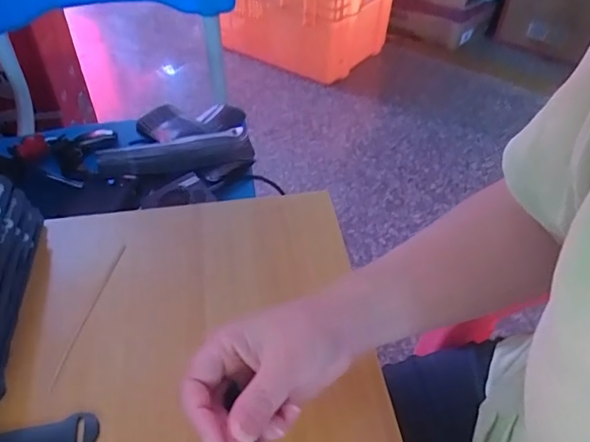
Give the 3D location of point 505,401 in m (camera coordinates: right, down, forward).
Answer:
(0.146, 0.126, 0.361)

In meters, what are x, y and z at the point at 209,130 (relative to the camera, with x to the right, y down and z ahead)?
(-0.129, -0.136, 0.744)

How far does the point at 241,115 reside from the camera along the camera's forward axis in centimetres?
79.0

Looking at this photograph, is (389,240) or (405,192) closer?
(389,240)

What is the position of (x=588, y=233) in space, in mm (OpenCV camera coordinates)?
(122, 5, 219)

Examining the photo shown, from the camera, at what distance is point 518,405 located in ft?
1.130

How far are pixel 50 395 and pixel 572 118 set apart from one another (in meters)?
0.388

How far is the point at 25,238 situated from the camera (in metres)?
0.463

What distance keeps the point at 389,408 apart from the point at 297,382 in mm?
107

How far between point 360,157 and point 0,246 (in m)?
1.199

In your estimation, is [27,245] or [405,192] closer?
[27,245]

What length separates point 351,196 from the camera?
1351 millimetres

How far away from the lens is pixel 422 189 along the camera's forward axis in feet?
4.643

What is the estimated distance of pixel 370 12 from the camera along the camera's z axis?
8.734ft

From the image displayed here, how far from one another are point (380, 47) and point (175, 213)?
7.791 feet

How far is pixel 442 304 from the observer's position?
13.80 inches

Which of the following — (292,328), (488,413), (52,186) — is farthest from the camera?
(52,186)

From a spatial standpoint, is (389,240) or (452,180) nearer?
(389,240)

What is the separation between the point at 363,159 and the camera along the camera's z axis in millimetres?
1502

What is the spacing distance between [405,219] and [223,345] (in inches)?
40.86

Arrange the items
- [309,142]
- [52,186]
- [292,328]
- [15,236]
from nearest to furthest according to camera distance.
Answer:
1. [292,328]
2. [15,236]
3. [52,186]
4. [309,142]

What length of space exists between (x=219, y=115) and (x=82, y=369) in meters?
0.486

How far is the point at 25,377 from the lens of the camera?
0.374 metres
